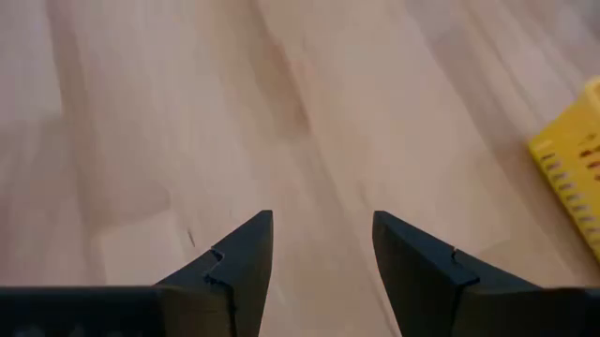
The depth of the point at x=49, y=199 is 164 millimetres.
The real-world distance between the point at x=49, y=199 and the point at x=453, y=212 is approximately 231 millimetres.
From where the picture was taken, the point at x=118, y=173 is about 173 millimetres away.
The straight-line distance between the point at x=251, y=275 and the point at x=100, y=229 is 130 millimetres.
